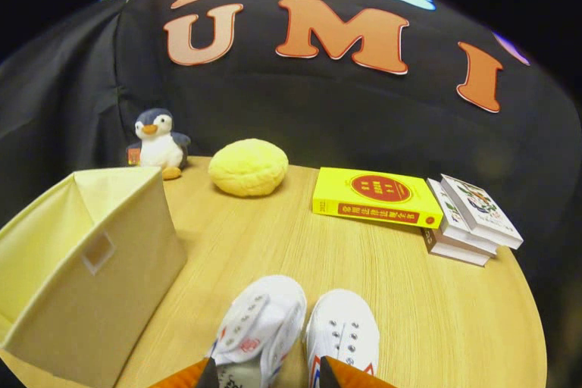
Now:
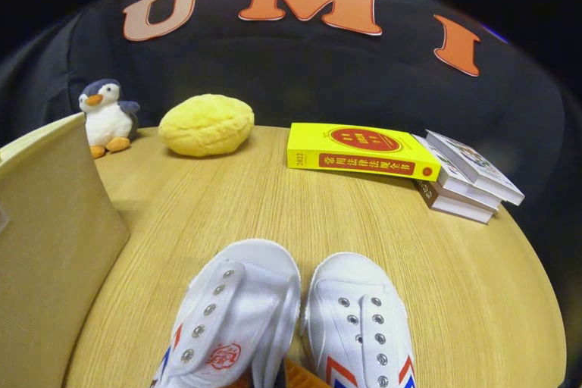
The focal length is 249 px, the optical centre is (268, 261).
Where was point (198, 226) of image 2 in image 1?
[240, 259]
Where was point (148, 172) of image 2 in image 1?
[198, 205]
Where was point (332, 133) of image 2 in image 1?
[353, 181]
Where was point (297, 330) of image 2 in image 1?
[299, 337]
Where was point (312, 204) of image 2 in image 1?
[328, 247]
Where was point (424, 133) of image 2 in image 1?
[439, 177]
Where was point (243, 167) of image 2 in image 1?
[276, 209]
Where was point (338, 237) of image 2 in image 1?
[342, 276]
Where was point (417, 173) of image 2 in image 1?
[421, 221]
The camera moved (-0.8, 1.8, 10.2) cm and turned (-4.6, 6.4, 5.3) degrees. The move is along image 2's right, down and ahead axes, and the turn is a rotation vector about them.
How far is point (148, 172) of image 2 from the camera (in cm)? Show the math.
Same point in image 1: (198, 205)
Lens distortion: too large to triangulate
Depth by eye ≈ 37.0 cm
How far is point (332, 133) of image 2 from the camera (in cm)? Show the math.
Same point in image 1: (353, 181)
Lens distortion: too large to triangulate
Depth by eye ≈ 39.2 cm
